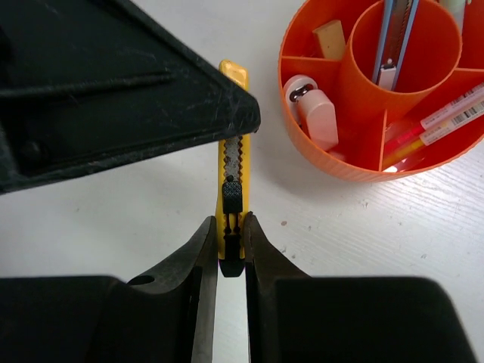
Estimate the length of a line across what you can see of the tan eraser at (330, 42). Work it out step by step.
Actual size ~ 2.0 cm
Edges: (321, 46), (343, 37)
Apparent size = sqrt((343 - 321)**2 + (46 - 37)**2) = 24 px
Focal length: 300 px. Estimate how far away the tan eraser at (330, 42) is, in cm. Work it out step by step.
Distance = focal length * actual size / apparent size = 300 * 2.0 / 24 = 25.0 cm
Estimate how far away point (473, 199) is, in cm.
26.7
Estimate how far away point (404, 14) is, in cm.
18.1
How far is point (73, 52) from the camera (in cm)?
8.4
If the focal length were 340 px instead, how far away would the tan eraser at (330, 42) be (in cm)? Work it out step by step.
Distance = focal length * actual size / apparent size = 340 * 2.0 / 24 = 28.3 cm
